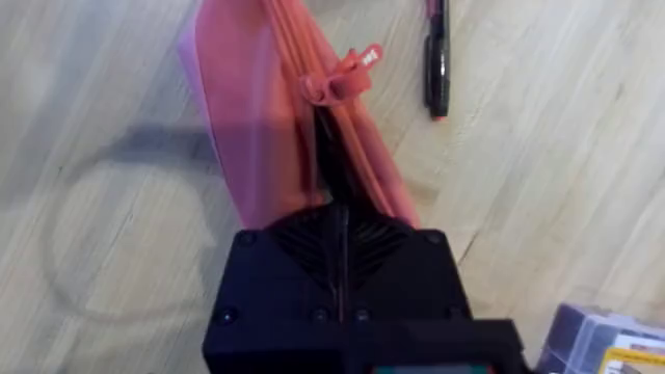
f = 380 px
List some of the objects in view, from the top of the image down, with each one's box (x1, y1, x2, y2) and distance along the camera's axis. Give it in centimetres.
- black pen: [425, 0, 450, 121]; 25.7 cm
- pink zipper pouch: [179, 0, 419, 229]; 15.3 cm
- clear plastic box: [536, 304, 665, 374]; 30.1 cm

